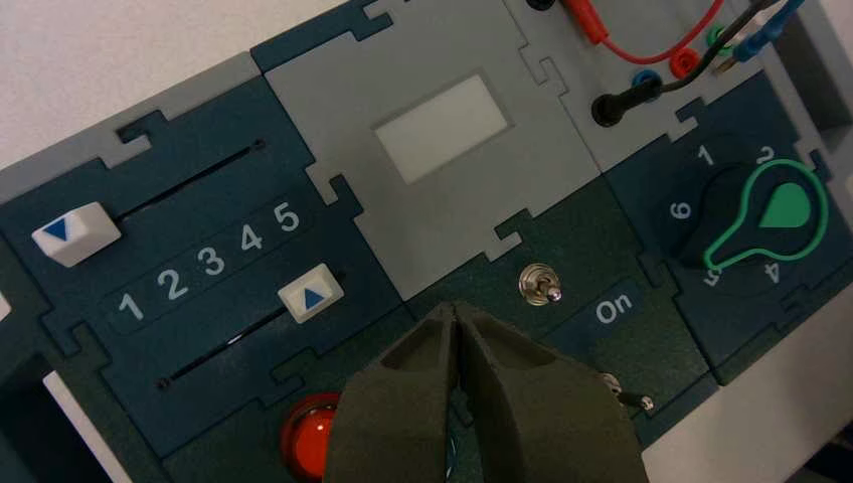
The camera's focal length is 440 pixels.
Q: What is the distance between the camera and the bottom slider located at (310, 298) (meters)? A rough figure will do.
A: Roughly 0.14 m from the viewpoint.
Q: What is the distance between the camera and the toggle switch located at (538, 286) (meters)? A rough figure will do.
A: Roughly 0.17 m from the viewpoint.
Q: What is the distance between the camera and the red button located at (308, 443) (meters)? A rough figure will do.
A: Roughly 0.15 m from the viewpoint.
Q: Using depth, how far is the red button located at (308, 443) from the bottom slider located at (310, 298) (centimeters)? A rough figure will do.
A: Estimated: 5 cm.
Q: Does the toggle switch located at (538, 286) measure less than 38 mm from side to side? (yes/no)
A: Yes
